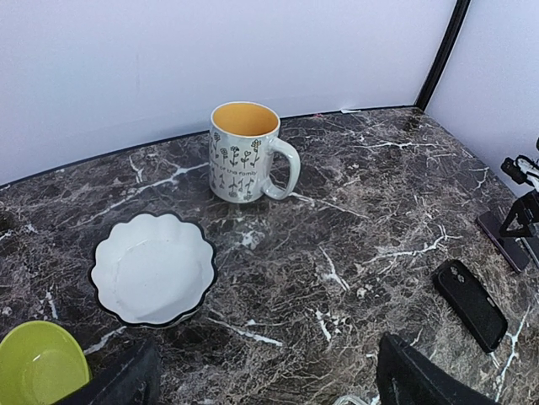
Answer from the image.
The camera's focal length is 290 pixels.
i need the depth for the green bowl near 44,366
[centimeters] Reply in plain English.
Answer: The depth is 20.4 cm.
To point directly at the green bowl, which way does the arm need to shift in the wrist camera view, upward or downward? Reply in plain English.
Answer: Down, in its own frame.
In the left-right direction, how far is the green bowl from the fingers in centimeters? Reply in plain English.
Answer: 22.6 cm left or so.
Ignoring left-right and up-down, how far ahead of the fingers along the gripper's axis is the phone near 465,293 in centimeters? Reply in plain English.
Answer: 20.1 cm or so.
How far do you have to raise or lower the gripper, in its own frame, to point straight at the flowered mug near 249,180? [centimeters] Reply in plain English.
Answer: In the gripper's frame, the vertical correction needed to align with the flowered mug near 249,180 is 3.7 cm down.
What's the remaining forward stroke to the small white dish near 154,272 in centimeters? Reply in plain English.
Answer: Something like 19.0 cm.
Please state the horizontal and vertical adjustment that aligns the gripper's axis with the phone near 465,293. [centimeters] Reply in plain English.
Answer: Aligning the claw with the phone near 465,293 in the gripper's own frame takes 29.9 cm right and 17.4 cm down.
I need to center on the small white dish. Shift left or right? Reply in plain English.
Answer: Confirmed: left.
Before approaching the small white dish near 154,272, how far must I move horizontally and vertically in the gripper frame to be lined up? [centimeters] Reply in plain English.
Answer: It's 12.8 cm left and 11.0 cm down in the gripper's frame.
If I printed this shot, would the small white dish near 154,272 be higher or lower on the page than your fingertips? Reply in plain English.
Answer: The small white dish near 154,272 is higher in the shot.
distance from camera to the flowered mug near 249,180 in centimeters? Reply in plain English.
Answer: The camera is 37.3 cm from the flowered mug.
